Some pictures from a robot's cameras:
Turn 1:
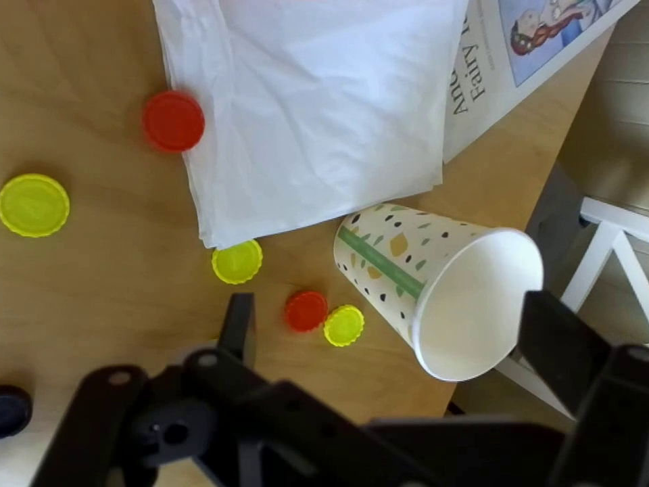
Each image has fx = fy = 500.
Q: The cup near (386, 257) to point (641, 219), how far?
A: 784 mm.
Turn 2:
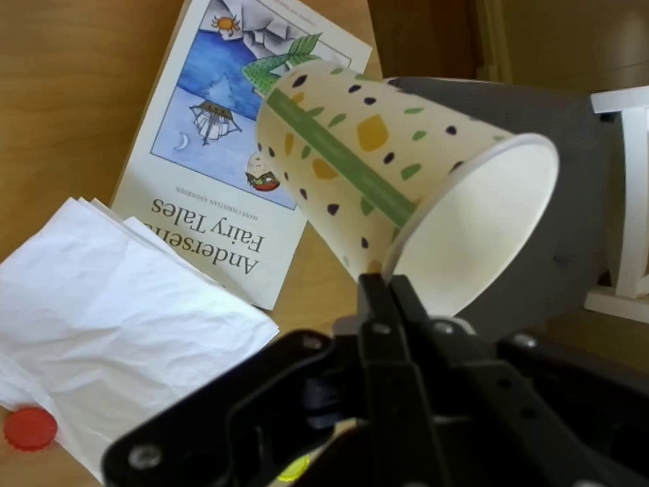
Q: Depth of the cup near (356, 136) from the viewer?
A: 183 mm.
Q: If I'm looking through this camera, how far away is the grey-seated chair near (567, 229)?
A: 836 mm.
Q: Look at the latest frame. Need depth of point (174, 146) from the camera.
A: 303 mm.
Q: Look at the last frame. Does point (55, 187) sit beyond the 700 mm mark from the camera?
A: No.
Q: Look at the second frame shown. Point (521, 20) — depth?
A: 1138 mm.
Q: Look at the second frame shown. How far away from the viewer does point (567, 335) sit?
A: 986 mm.
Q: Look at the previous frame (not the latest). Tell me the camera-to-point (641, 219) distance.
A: 878 mm.
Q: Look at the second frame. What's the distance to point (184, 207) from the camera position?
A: 315 mm.
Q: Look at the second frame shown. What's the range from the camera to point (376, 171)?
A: 170 mm.
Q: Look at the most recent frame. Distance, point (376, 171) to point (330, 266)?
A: 222 mm.
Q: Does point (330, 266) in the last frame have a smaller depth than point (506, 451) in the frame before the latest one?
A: No.
